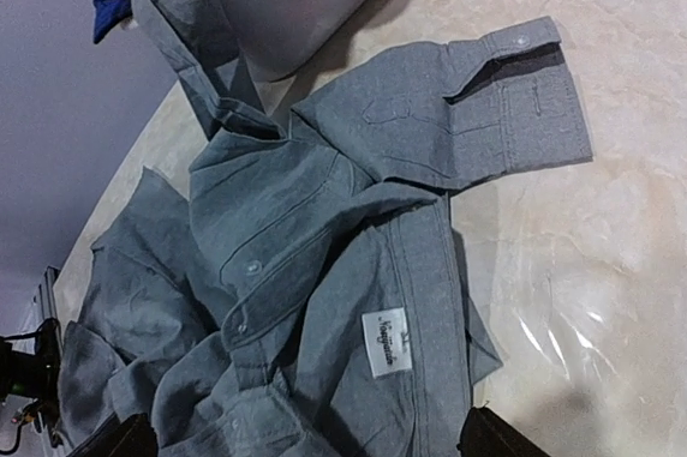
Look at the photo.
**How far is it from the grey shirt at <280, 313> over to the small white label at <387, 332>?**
2.1 inches

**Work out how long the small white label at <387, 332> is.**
1.3 inches

